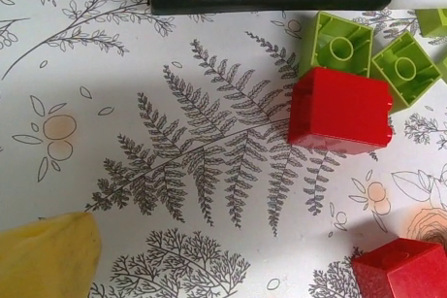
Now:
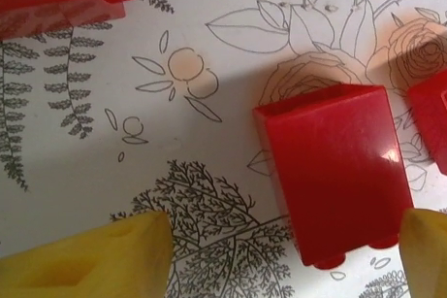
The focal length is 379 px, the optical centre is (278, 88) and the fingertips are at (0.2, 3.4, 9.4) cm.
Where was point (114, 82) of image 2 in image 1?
[339, 188]
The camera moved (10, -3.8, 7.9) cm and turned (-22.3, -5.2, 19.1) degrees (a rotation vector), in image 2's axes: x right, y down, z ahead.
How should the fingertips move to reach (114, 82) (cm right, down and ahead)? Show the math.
Match in image 1: (339, 188)
Lens distortion: small
Without the rotation = (339, 188) rotated by (22.3, 5.2, -19.1) degrees = (379, 10)
Disparity in x = 379 - 114 = 265 px
Pixels from centre = 379 - 278 = 101 px
Depth = (focal length * move right - pixels from centre * move ahead) / disparity = (379 * 10 - 101 * 7.9) / 265 = (3790 - 797.9) / 265 = 2992.1 / 265 = 11.3 cm
Right of the camera = (x - centre x) * depth / focal length = (114 - 278) * 11.3 / 379 = -4.9 cm
Down from the camera = (y - centre y) * depth / focal length = (82 - 88) * 11.3 / 379 = -0.2 cm
Offset = (right, down, depth) - fingertips = (-4.9, -0.2, 11.3) - (0.2, 3.4, 9.4) = (-5.1, -3.6, 1.9) cm
Between the fingers? no
